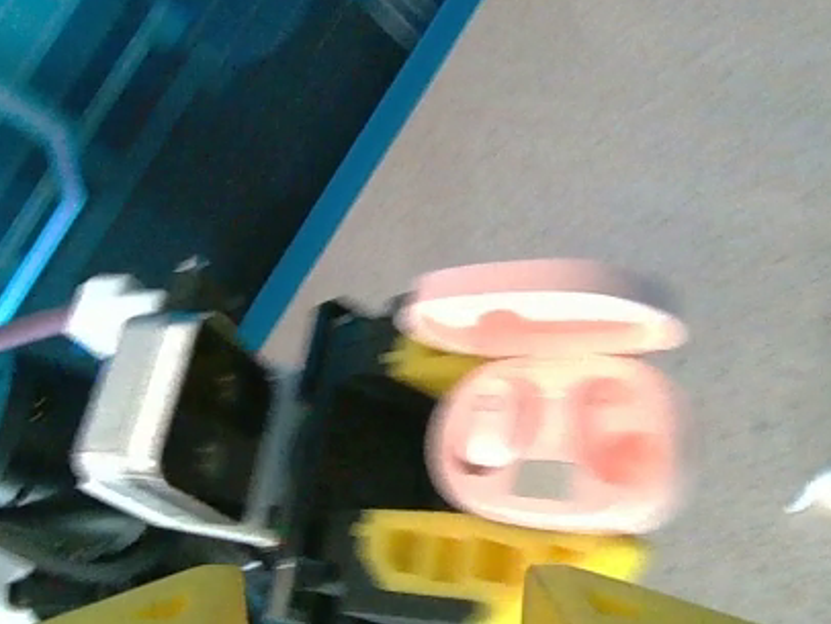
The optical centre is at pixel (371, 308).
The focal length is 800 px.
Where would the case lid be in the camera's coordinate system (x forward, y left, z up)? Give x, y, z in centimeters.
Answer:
(16.8, -3.7, 0.0)
